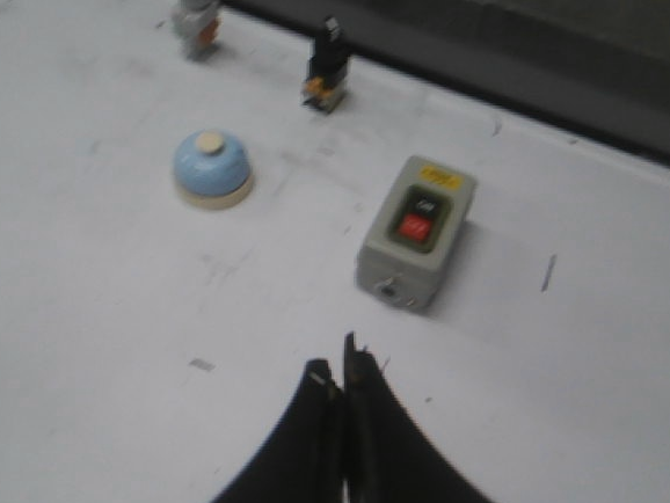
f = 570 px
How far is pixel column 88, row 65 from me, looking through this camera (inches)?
The depth is 20.9 inches.
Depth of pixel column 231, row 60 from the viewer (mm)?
553 millimetres, roughly.
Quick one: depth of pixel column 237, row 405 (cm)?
Looks like 35.3 centimetres.
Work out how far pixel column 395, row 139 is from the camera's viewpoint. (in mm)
Estimated at 510 millimetres.
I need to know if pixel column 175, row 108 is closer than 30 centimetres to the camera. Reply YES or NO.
NO
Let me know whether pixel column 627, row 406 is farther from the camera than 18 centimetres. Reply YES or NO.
YES
